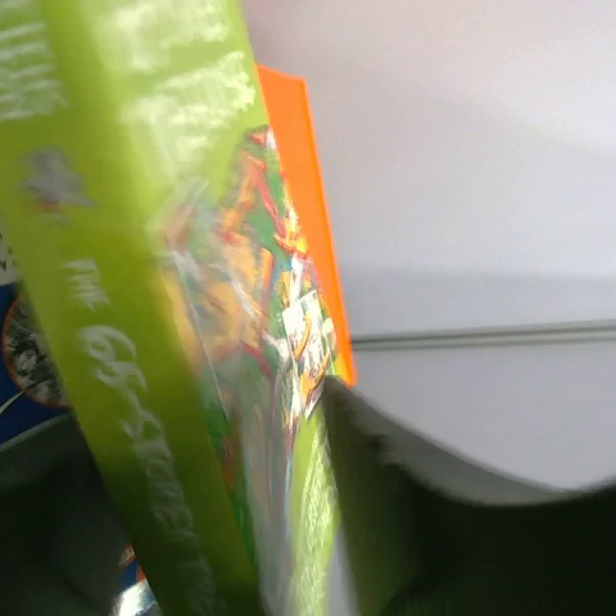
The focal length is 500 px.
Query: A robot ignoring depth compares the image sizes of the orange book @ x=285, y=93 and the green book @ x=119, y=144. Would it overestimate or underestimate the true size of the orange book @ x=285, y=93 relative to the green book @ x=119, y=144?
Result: underestimate
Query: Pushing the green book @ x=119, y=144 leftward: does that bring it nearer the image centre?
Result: no
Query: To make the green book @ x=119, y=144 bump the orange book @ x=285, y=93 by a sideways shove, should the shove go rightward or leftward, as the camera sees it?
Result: rightward
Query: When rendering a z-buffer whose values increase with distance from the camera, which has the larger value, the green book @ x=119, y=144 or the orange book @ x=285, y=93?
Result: the orange book
